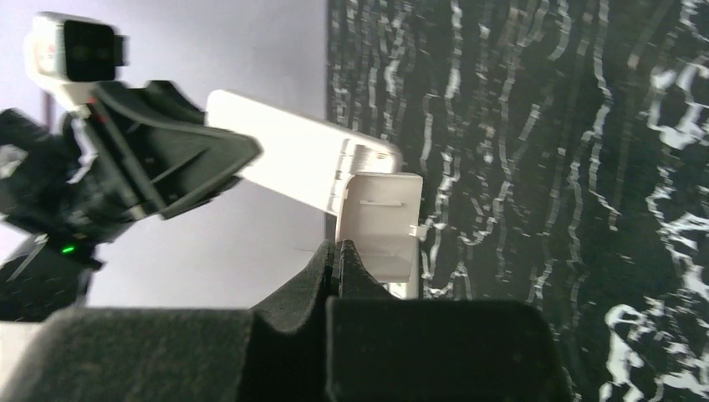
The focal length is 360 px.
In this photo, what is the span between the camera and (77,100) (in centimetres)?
24.9

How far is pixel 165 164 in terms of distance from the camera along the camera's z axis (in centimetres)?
25.2

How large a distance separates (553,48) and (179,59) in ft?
1.870

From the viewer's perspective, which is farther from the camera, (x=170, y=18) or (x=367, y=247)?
(x=170, y=18)

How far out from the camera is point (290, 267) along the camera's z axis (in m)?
0.783

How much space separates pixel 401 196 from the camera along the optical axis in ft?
0.503

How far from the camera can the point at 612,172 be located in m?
0.213

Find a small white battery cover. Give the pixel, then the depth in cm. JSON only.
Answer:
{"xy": [380, 222], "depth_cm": 15.4}

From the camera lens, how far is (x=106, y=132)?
0.822ft

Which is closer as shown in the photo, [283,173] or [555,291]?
[283,173]

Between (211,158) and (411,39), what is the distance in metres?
0.269

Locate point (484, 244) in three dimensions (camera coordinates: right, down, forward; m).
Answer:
(0.114, 0.035, 0.318)

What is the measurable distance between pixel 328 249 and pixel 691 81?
0.195 metres

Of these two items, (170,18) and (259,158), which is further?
(170,18)

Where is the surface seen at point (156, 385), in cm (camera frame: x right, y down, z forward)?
(-1.6, 1.5, 3.0)

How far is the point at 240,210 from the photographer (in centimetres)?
70.6

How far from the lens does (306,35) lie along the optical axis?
0.660m

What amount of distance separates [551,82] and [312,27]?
1.721ft
